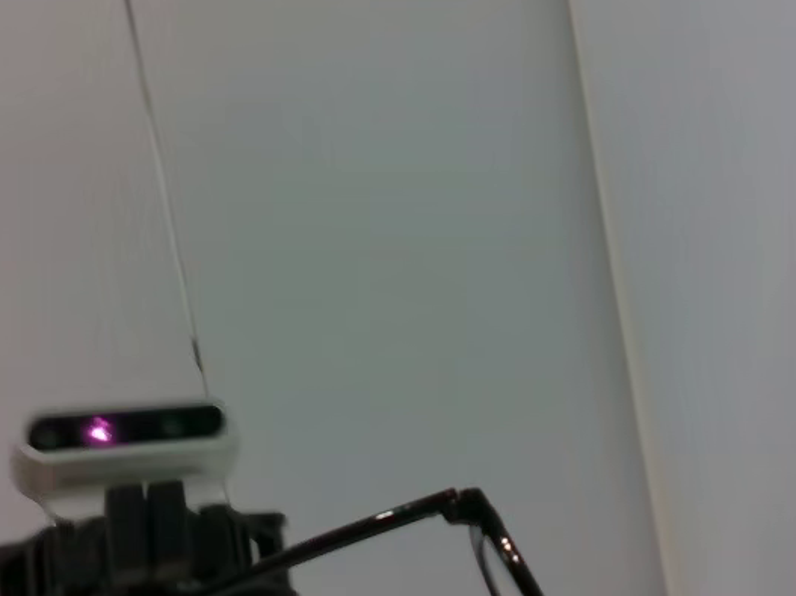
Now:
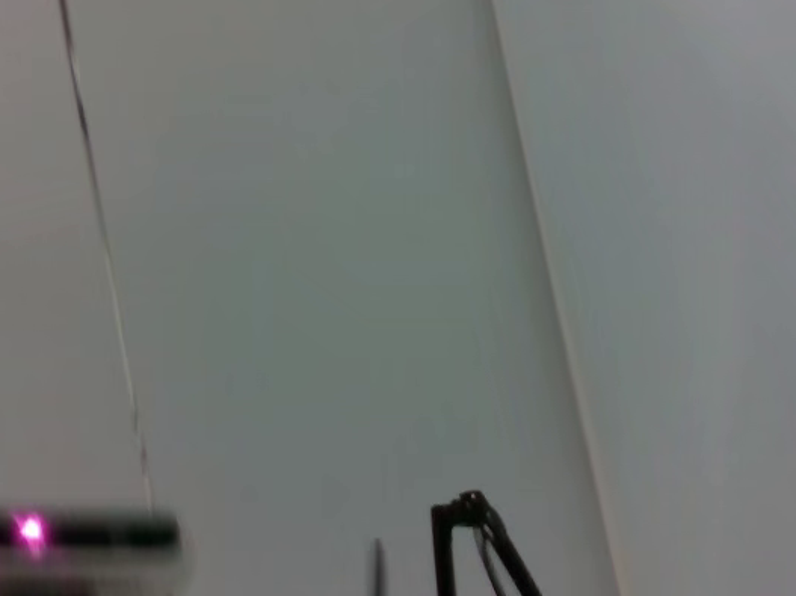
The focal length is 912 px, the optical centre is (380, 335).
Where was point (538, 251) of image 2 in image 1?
[582, 146]
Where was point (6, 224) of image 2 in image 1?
[55, 109]
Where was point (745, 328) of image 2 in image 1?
[789, 236]
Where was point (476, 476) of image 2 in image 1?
[510, 368]
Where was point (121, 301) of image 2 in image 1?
[169, 189]
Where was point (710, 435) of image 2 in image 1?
[744, 338]
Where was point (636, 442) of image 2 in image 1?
[669, 341]
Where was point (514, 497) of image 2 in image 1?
[545, 389]
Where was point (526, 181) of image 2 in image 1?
[574, 73]
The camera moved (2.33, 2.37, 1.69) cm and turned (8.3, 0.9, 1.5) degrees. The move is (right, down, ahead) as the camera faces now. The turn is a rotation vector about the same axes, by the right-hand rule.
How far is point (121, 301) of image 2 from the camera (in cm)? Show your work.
Match in image 1: (169, 189)
Lens distortion: small
With the camera's turn undone = (169, 189) rotated by (-8.3, -0.9, -1.5) degrees = (154, 328)
Shift in x = 154 - 121 = 33 px
Pixels from centre = 154 - 380 = -226 px
Depth = (focal length * move right - pixels from centre * move ahead) / shift = (912 * 2.33 - (-226) * 1.69) / 33 = (2124.96 - (-381.94)) / 33 = 2506.9 / 33 = 76.0 cm
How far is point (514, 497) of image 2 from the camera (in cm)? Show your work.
Match in image 1: (545, 389)
Lens distortion: small
With the camera's turn undone = (545, 389) rotated by (-8.3, -0.9, -1.5) degrees = (536, 519)
Shift in x = 536 - 514 = 22 px
Pixels from centre = 536 - 380 = 156 px
Depth = (focal length * move right - pixels from centre * move ahead) / shift = (912 * 2.33 - 156 * 1.69) / 22 = (2124.96 - 263.64) / 22 = 1861.32 / 22 = 84.6 cm
